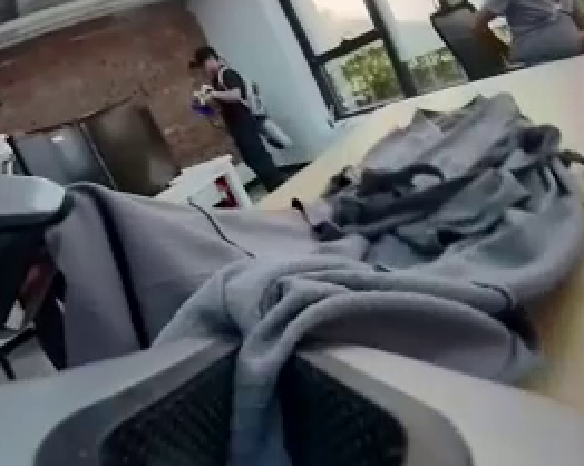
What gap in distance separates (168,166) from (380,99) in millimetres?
2164

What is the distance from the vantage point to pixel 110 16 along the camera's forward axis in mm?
2662

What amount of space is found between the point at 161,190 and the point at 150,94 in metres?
2.12

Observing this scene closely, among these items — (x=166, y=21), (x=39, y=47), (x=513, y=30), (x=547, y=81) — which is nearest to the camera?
(x=547, y=81)

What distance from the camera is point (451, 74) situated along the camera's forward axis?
2325 millimetres

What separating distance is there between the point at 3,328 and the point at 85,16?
3.55m

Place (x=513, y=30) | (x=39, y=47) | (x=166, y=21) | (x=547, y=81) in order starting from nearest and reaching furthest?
(x=547, y=81), (x=513, y=30), (x=39, y=47), (x=166, y=21)

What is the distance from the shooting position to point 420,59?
94.47 inches

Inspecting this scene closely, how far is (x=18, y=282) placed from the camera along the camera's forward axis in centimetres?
17.5

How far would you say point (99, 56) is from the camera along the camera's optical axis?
2674 mm

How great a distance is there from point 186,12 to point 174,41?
1.375ft

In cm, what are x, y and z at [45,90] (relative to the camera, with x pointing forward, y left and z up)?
(241.2, 225.3, 123.1)

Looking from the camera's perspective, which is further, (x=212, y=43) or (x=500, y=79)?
(x=212, y=43)

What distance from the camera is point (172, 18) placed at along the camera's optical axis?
10.129 feet

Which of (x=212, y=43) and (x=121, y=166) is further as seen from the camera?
(x=212, y=43)

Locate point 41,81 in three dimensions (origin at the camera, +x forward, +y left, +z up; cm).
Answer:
(237.3, 229.4, 130.9)

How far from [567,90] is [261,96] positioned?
321.7 cm

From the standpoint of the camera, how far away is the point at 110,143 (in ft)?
4.33

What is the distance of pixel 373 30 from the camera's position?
2452 mm

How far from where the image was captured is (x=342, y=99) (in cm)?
316.5

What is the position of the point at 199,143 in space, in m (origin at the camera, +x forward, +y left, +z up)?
(3.462, 1.008, 0.957)

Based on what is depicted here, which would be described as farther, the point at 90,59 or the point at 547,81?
the point at 90,59

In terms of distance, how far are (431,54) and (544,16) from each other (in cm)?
119.5
